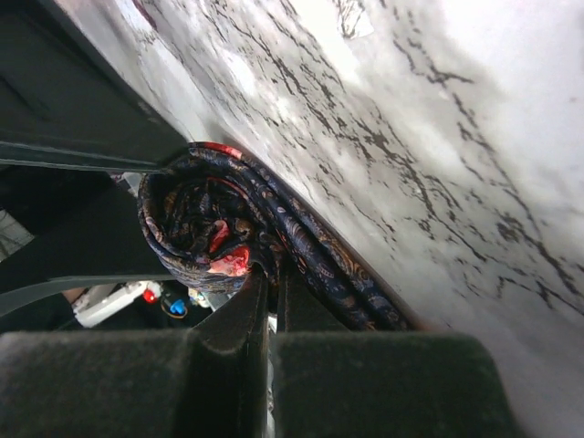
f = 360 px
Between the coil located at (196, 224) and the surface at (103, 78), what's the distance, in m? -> 0.057 meters
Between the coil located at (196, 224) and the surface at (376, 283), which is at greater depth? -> the coil located at (196, 224)
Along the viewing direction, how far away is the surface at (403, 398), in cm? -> 3.0 centimeters
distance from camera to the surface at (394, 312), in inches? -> 3.8 inches
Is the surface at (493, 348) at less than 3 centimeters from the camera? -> nope
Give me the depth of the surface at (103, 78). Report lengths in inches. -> 4.2 inches
